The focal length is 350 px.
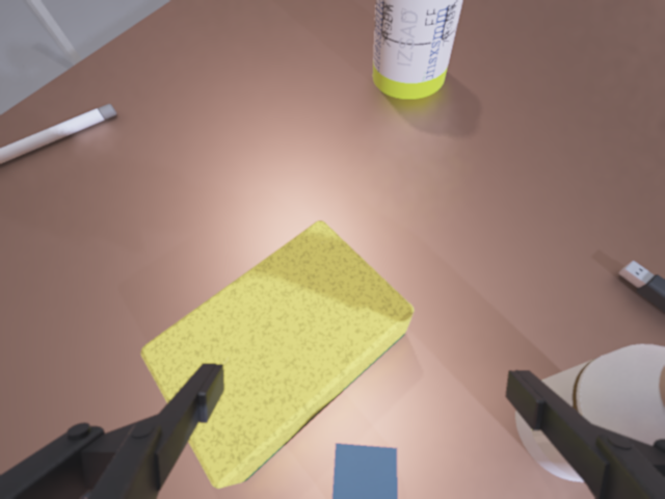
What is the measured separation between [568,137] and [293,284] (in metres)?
0.235

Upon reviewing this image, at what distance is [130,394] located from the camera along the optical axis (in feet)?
0.624

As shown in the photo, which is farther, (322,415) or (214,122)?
(214,122)

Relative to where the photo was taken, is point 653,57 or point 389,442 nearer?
point 389,442

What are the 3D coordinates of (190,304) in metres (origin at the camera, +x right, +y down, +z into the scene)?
(-0.086, 0.033, 0.214)

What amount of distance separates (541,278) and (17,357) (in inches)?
12.16

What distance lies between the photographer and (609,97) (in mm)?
281

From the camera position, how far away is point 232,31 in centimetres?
36.3

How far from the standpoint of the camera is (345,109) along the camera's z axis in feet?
0.962

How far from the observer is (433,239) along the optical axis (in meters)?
0.226

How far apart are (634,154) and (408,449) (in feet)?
0.834

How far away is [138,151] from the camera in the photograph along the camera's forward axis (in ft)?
0.931

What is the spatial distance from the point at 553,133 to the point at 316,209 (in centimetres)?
18.7

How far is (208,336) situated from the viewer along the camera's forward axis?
16.5 centimetres

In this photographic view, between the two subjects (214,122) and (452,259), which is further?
(214,122)

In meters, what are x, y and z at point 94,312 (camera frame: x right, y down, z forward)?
(-0.145, 0.038, 0.216)

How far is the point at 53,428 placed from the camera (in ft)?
0.604
